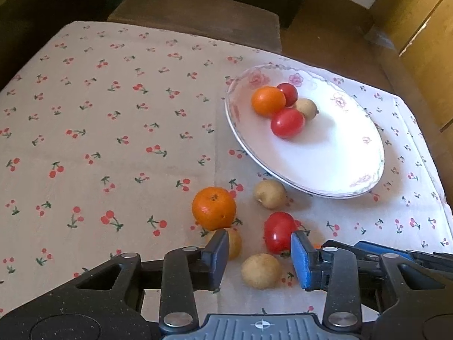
Any idea how wide the tan fruit is? Measure in centimeters.

3.0

Is the white flowered plate or is the red tomato the farther one from the camera?

white flowered plate

Range to the tan fruit? Measure in centimeters.

23.6

how far apart the white flowered plate @ x=332, y=159 and the tan fruit @ x=270, y=194
Measure in centimeters.

10.6

